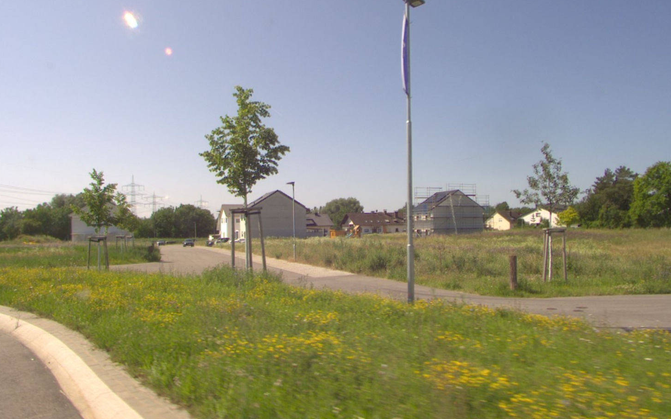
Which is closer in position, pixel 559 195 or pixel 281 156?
pixel 281 156

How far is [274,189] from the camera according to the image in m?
76.4

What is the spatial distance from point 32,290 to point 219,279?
138 inches

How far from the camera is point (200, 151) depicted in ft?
31.4

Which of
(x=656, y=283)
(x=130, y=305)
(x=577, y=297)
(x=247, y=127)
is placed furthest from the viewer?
(x=656, y=283)

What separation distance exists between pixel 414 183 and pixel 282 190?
67.9 m

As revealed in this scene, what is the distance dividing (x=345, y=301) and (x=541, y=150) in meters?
10.5

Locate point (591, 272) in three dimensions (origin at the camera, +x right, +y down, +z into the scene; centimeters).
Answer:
(968, 232, 1766)

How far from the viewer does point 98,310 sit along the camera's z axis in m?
6.58

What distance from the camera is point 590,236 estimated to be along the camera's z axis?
185ft

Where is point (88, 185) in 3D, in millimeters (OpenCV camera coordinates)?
(-9527, -904, 16942)

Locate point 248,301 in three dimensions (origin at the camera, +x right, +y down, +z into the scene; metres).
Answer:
(-1.52, 1.54, 7.69)

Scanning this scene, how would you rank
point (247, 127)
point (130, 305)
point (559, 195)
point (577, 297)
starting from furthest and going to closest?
point (559, 195) > point (577, 297) > point (247, 127) > point (130, 305)

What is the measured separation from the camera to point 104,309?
6.43m

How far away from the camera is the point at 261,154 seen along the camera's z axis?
408 inches

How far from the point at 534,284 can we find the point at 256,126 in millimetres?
9485

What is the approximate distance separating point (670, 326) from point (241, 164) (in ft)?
28.9

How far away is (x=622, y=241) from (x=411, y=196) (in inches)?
2108

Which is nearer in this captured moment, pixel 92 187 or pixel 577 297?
pixel 577 297

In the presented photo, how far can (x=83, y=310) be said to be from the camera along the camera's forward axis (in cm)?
648

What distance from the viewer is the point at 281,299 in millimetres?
7623

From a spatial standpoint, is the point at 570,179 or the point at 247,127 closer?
the point at 247,127

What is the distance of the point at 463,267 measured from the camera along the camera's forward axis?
740 inches
